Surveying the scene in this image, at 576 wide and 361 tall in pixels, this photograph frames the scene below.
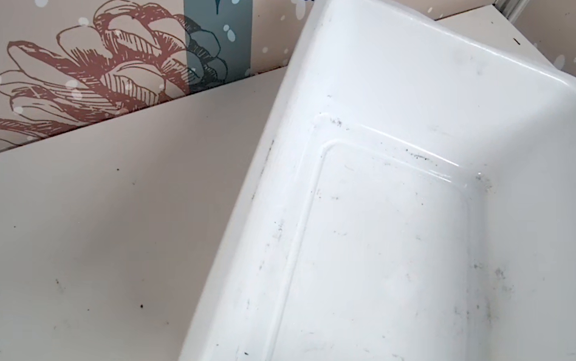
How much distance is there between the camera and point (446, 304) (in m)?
0.421

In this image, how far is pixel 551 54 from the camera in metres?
0.790

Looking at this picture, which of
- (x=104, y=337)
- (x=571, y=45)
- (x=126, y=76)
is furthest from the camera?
(x=571, y=45)

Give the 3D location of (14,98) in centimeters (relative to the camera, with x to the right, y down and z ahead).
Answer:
(-25.9, -6.9, 40.8)

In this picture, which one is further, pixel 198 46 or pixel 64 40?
pixel 198 46

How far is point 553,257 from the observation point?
0.368m

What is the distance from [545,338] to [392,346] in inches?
5.23

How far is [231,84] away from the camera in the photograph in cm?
53.1

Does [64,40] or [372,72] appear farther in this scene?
[372,72]

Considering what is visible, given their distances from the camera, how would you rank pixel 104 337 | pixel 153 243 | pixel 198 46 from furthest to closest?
pixel 198 46 → pixel 153 243 → pixel 104 337

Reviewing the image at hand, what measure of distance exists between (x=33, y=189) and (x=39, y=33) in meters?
0.131

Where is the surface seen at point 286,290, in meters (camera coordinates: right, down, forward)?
(-0.001, 0.101, 0.392)

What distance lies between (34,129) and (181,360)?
0.339 meters

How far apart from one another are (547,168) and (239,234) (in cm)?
34.6

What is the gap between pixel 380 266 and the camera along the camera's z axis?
0.428 metres

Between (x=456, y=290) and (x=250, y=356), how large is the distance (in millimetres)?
235

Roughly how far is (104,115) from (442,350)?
43.3 cm

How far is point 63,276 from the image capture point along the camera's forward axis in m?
0.361

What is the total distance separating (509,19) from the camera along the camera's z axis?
0.830 meters

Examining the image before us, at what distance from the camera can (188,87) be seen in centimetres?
52.1

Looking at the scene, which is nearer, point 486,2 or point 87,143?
point 87,143

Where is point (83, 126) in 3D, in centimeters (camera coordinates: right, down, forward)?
(-22.5, -5.2, 47.1)

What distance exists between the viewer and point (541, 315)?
0.356 meters
